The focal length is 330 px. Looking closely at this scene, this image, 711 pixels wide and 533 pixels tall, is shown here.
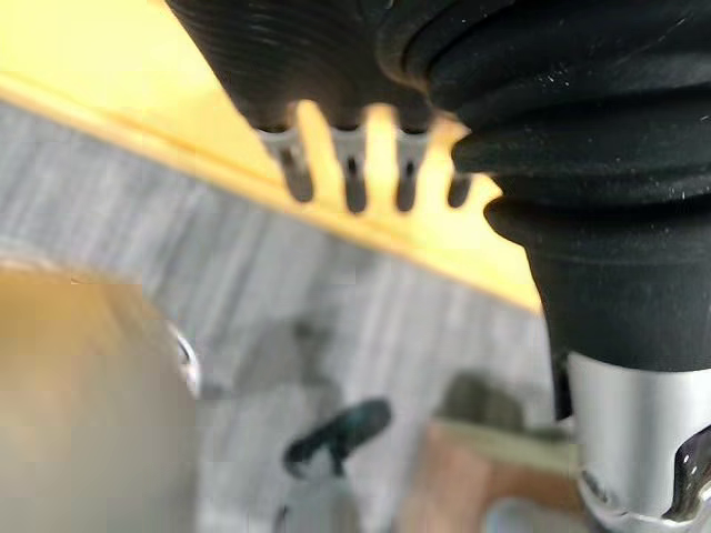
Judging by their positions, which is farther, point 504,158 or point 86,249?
point 86,249

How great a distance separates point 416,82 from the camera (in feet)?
0.228

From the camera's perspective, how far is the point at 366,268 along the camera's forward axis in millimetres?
596

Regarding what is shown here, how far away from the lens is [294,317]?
557 millimetres

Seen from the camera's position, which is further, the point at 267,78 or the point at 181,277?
the point at 181,277

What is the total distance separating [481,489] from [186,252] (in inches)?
20.95

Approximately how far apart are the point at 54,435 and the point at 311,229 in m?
0.499

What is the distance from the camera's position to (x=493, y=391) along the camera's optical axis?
2.149 ft

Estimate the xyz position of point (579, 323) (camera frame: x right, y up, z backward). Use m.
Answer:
(0.041, -0.009, -0.064)

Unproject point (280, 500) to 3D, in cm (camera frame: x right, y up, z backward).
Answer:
(-13.4, -35.6, -53.5)

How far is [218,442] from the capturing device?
0.517 m

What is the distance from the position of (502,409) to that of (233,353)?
1.681ft

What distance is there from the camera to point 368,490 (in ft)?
1.877

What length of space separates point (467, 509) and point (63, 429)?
0.494m

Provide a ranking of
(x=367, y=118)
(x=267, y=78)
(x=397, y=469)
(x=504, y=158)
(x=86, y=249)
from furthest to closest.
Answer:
(x=397, y=469) → (x=86, y=249) → (x=367, y=118) → (x=267, y=78) → (x=504, y=158)

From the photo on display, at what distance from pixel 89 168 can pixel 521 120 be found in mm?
609

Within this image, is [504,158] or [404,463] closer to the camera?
[504,158]

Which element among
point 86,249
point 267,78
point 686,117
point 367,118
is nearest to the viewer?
point 686,117

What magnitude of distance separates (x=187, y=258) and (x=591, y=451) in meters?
0.548

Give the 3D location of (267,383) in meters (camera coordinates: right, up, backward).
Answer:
(-0.158, -0.172, -0.541)

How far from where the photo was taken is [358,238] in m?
0.593

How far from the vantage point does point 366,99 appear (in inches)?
3.88

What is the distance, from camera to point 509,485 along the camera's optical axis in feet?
1.417
